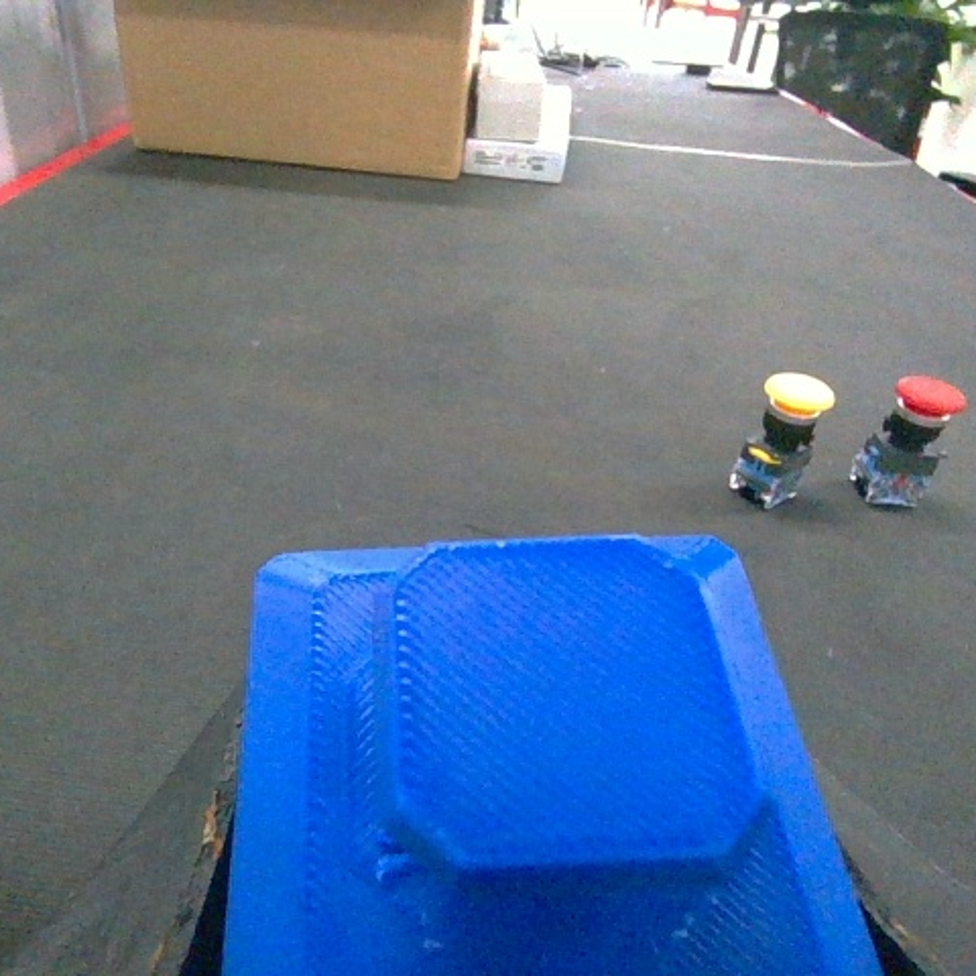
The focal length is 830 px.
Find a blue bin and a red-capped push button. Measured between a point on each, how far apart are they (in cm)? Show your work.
Blue bin: at (525, 761), depth ~ 6.3 cm
Red-capped push button: at (928, 397), depth ~ 48.6 cm
Gap across the image ~ 30.8 cm
Depth gap = 48.6 - 6.3 = 42.3 cm
Distance = sqrt(gap across the image**2 + depth gap**2) = sqrt(30.8**2 + 42.3**2) = 52.3 cm
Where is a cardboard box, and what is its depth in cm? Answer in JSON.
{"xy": [539, 161], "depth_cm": 113.6}
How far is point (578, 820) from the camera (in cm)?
6.1
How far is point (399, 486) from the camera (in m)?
0.520
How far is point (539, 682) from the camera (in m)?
0.066
